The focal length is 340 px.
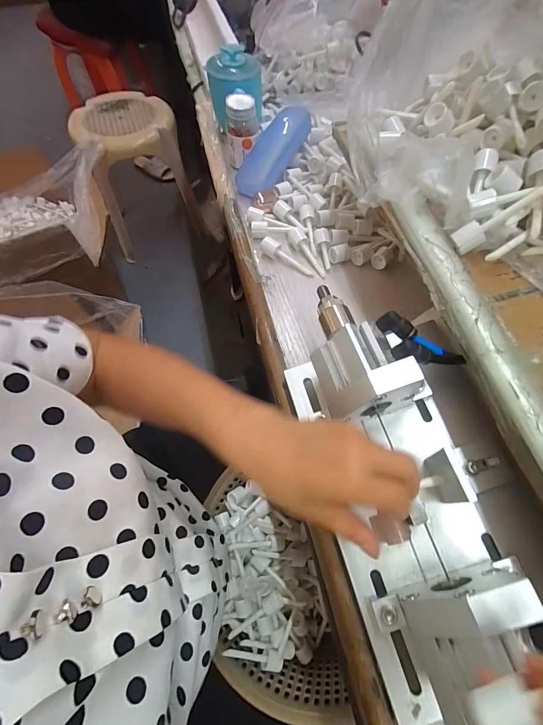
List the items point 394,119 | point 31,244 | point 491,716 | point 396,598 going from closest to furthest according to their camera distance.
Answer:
point 491,716 → point 396,598 → point 394,119 → point 31,244

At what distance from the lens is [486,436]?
279 mm

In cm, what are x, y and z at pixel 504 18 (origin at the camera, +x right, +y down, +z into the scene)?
(21.6, -31.4, 30.4)

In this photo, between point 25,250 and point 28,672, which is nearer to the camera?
point 28,672

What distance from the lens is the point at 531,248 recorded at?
0.276m

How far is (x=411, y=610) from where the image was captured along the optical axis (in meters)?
0.205

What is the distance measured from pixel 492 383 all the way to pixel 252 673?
0.430m

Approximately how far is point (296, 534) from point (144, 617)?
31.0cm

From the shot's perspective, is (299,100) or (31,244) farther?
(31,244)

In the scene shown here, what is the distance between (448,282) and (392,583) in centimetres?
23.8

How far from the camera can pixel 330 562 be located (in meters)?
0.269

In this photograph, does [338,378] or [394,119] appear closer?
[338,378]

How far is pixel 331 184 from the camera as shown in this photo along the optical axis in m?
0.484

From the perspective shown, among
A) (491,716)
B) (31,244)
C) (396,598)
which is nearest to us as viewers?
(491,716)

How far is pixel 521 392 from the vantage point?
0.210m

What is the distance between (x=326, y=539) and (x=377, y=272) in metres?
0.317

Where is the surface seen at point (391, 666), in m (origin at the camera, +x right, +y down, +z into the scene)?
(0.086, 0.215, 0.224)

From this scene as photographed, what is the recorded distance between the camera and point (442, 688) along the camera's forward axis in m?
0.191

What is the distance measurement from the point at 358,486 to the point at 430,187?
266mm

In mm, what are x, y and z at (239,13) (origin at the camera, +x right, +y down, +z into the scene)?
(-77, -941, 954)

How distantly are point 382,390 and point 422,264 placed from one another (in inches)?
4.90

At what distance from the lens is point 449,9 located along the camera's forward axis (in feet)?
1.035

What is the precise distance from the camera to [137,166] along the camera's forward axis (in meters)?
1.826
